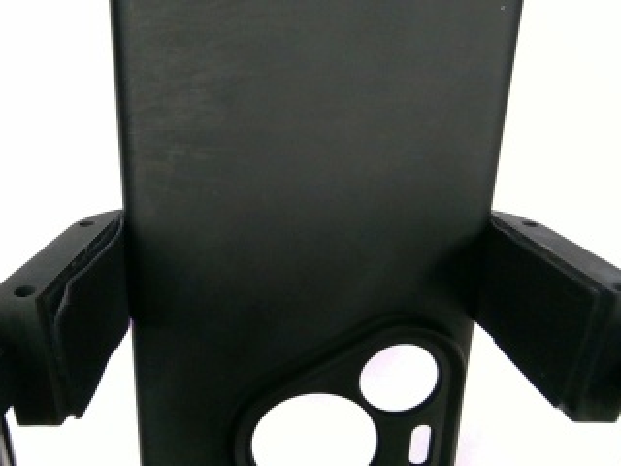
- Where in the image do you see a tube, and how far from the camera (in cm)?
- not visible
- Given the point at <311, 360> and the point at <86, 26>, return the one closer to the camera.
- the point at <311, 360>
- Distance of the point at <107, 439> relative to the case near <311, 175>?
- 16.8 centimetres
